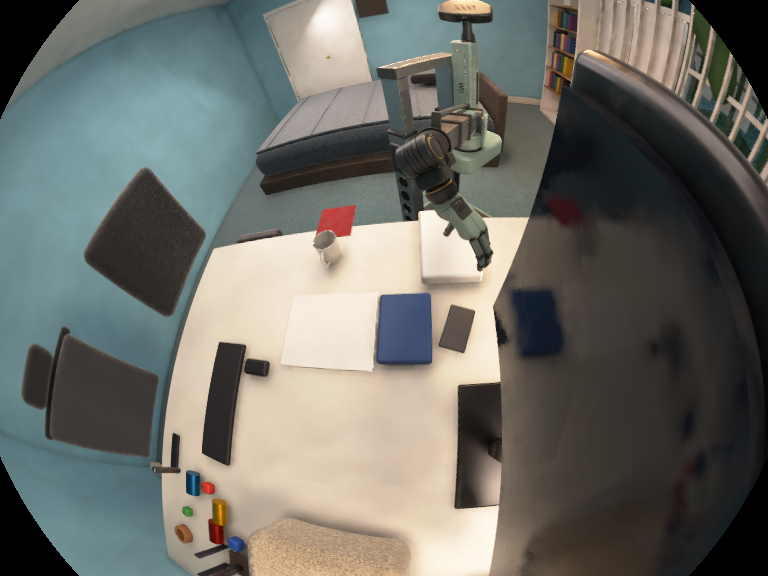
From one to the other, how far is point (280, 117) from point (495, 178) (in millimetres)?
3763

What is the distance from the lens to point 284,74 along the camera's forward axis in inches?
108.99

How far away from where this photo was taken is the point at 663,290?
0.070 m

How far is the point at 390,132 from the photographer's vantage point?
1004 mm

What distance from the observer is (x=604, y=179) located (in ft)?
0.358

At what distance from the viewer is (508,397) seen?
1.126 ft

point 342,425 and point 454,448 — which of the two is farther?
point 342,425

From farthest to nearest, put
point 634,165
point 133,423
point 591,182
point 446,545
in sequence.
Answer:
point 133,423, point 446,545, point 591,182, point 634,165

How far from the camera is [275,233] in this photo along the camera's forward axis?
1213 mm

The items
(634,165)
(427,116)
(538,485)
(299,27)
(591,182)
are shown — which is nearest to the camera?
(634,165)

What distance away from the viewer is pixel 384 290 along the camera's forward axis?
0.834 m

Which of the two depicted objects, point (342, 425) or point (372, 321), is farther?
point (372, 321)

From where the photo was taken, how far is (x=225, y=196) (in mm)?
2597

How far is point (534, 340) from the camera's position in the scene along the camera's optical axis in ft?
0.843

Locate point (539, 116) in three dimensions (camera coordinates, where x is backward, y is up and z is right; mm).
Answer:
(-2626, 2532, 2296)

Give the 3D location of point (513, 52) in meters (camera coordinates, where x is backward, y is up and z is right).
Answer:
(-2.209, 3.478, 1.913)

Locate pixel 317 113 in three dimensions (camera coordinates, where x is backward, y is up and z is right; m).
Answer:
(-2.376, 2.021, -0.770)

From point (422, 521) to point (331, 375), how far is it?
515mm

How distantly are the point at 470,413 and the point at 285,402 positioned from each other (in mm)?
554

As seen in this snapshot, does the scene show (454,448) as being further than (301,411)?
No

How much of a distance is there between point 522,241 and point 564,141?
15.7 cm

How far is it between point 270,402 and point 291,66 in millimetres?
4284

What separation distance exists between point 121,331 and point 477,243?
8.283ft
